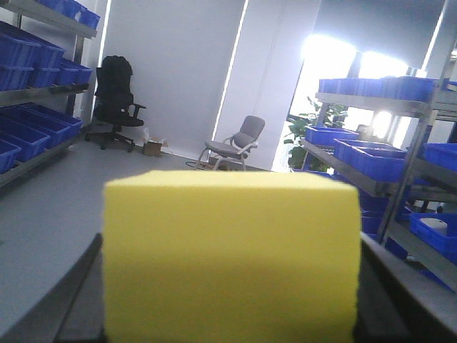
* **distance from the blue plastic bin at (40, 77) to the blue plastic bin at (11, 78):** 41.5 cm
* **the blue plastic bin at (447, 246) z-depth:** 164.3 cm
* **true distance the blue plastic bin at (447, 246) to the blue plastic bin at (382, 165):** 76.0 cm
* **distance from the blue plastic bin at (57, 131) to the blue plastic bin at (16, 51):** 117.6 cm
